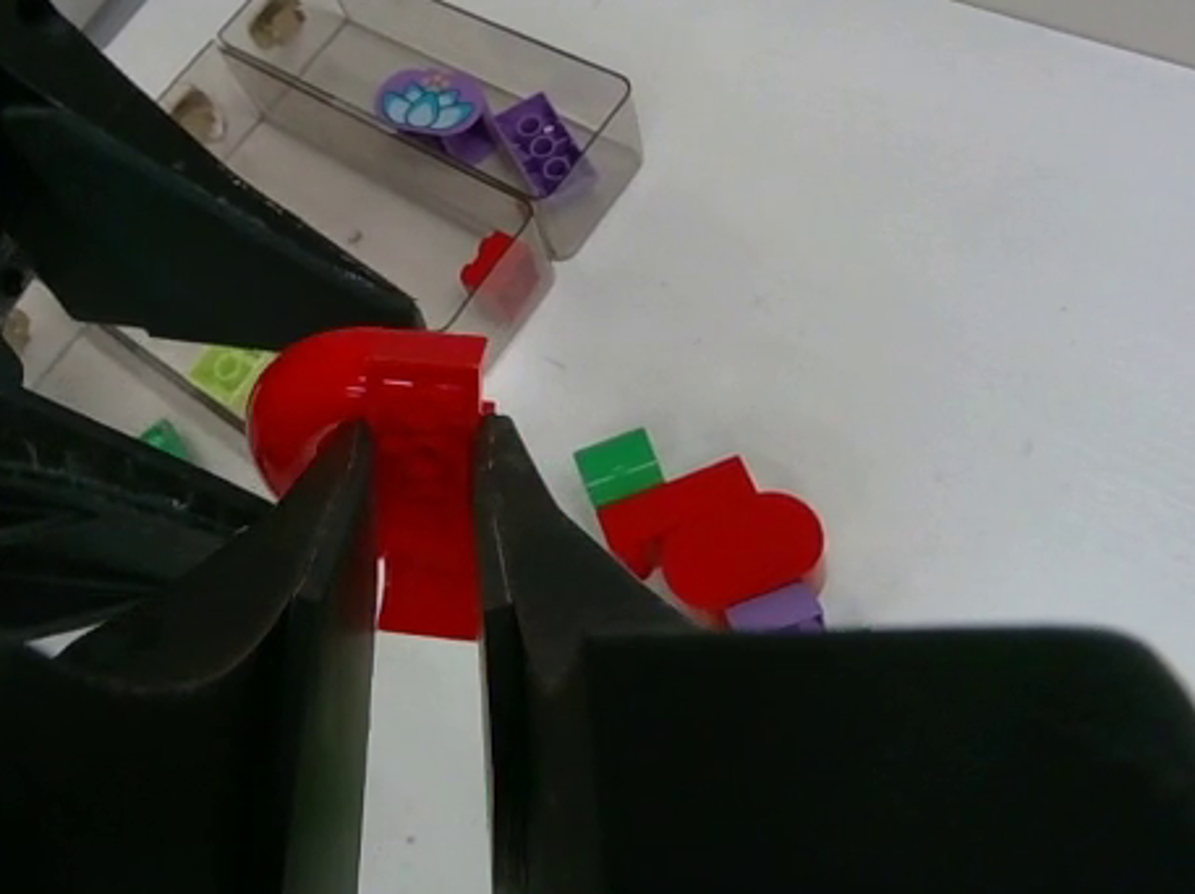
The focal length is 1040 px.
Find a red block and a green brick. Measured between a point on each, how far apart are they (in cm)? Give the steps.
Red block: at (725, 531), depth ~ 40.3 cm
Green brick: at (618, 466), depth ~ 42.2 cm
Gap across the image ~ 4.5 cm
Depth gap = 42.2 - 40.3 = 1.9 cm
Straight-line distance = sqrt(gap across the image**2 + depth gap**2) = sqrt(4.5**2 + 1.9**2) = 4.9 cm
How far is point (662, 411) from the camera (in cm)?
47.2
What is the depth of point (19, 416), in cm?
13.3
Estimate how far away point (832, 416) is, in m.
0.450
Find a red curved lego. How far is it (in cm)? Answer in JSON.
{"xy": [375, 380], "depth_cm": 14.5}
